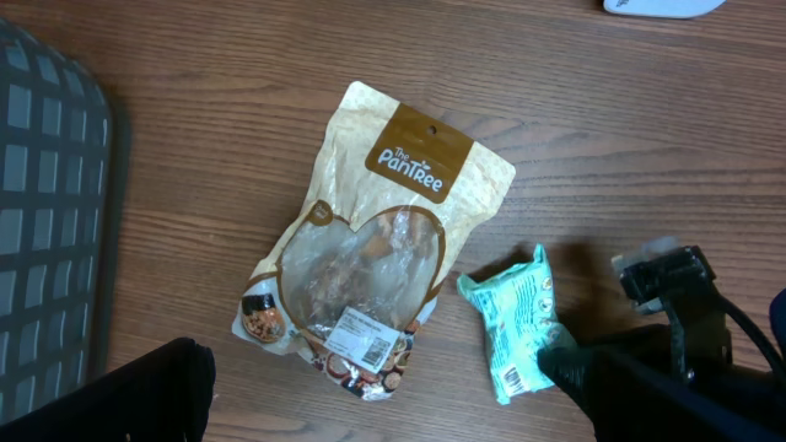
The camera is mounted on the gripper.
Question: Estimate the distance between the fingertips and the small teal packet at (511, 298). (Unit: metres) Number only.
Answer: 0.226

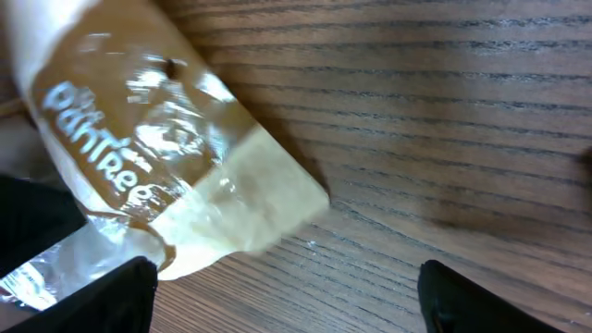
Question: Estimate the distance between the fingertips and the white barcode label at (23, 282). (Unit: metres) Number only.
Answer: 0.179

